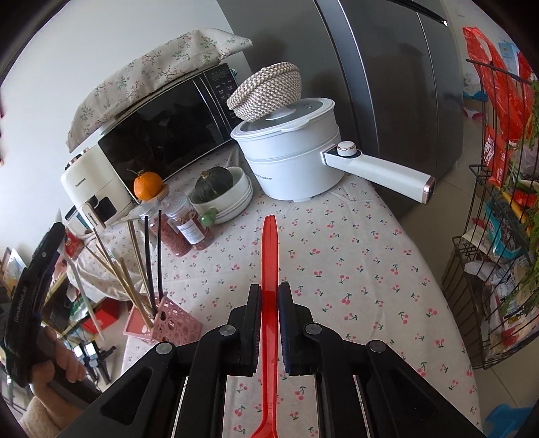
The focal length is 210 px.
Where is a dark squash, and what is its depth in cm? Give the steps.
Location: (216, 181)
Opposite edges: (193, 191), (232, 176)
Apparent span = √((232 - 193)² + (191 - 176)²) = 42 px
Physical span ≈ 10.1 cm
Depth = focal length × physical span / apparent span = 210 × 10.1 / 42 = 50.5 cm
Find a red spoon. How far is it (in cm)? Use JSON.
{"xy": [270, 391], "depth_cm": 10.4}
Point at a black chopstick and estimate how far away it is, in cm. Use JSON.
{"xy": [152, 300], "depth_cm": 22.7}
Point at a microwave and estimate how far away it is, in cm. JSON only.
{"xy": [178, 123], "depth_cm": 49.0}
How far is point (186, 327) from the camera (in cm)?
28.4
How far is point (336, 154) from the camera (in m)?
0.34
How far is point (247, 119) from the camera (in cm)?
38.7
